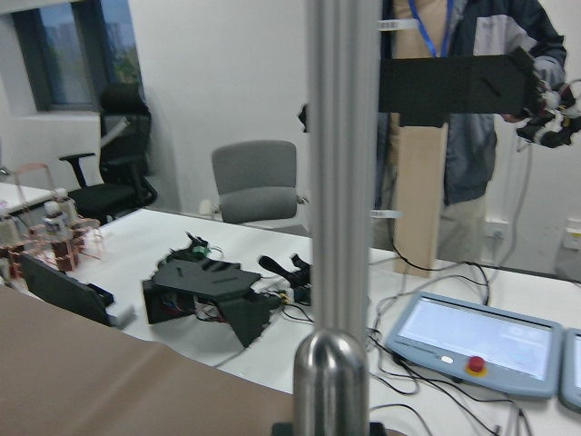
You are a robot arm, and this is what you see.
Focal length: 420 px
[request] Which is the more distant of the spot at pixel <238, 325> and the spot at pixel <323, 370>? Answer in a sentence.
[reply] In this photo, of the spot at pixel <238, 325> and the spot at pixel <323, 370>, the more distant one is the spot at pixel <238, 325>.
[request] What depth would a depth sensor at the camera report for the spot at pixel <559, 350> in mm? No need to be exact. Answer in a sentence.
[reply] The depth at the spot at pixel <559, 350> is 689 millimeters.
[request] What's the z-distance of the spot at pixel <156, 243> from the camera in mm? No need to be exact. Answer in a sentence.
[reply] The camera sees the spot at pixel <156, 243> at a depth of 1092 millimeters.
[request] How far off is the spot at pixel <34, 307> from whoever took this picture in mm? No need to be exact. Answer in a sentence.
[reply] In this image, the depth of the spot at pixel <34, 307> is roughly 819 millimeters.
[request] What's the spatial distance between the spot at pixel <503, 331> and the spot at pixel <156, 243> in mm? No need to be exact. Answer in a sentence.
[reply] The distance separating the spot at pixel <503, 331> and the spot at pixel <156, 243> is roughly 816 millimeters.
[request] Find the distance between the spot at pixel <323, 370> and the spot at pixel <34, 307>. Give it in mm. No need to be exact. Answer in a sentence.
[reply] Taking depth into account, the spot at pixel <323, 370> and the spot at pixel <34, 307> are 881 millimeters apart.
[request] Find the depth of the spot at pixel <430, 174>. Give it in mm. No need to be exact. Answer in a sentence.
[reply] The spot at pixel <430, 174> has a depth from the camera of 876 millimeters.
